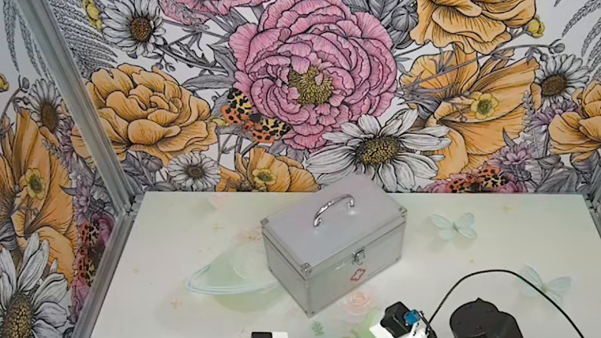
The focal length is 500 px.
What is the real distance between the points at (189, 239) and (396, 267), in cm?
48.4
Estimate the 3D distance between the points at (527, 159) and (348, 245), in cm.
54.7
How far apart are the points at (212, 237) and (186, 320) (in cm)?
23.4
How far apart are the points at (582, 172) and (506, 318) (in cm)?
84.6
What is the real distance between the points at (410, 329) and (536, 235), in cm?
68.7
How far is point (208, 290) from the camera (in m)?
1.068
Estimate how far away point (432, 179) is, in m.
1.249
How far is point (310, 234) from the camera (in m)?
0.969
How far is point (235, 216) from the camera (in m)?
1.212
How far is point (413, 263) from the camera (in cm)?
111.3
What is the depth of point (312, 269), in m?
0.906
